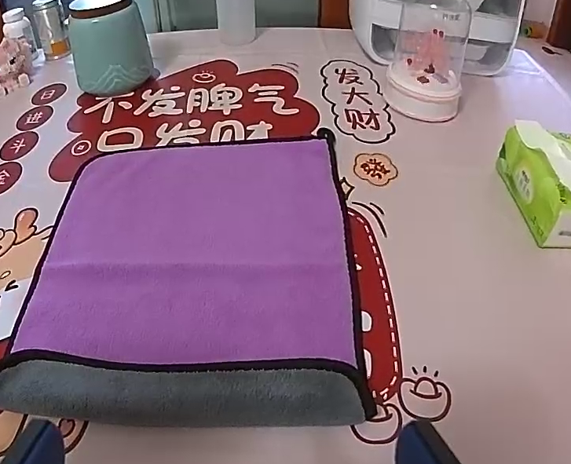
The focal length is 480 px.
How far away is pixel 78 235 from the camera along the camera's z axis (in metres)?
0.44

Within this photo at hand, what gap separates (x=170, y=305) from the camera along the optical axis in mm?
387

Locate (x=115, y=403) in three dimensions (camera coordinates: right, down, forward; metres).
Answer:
(-0.119, 0.120, 0.308)

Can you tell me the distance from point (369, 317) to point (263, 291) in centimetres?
9.1

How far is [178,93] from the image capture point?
63.8 centimetres

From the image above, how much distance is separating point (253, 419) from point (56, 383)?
149mm

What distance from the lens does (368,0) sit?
633mm

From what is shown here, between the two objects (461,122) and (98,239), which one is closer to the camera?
(98,239)

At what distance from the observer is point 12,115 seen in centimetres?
61.4

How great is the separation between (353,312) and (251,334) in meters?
0.09

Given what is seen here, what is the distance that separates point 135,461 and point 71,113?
49.4 cm

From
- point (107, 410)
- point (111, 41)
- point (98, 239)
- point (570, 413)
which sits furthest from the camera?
point (111, 41)

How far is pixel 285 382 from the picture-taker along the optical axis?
0.33 meters

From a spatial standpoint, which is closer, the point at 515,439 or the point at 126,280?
the point at 515,439

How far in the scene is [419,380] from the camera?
35.1 cm

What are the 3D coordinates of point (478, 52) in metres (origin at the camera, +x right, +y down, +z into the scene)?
(0.311, -0.290, 0.688)

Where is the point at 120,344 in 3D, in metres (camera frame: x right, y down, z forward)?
(-0.130, 0.088, 0.358)

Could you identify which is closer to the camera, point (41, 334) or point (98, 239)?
point (41, 334)

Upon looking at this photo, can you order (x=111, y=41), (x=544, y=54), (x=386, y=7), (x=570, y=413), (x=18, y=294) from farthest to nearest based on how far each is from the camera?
(x=544, y=54), (x=386, y=7), (x=111, y=41), (x=18, y=294), (x=570, y=413)

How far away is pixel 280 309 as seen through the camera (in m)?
0.39

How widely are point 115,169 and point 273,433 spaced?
341 millimetres

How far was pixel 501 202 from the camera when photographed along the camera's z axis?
0.50 metres

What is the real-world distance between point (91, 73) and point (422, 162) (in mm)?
449
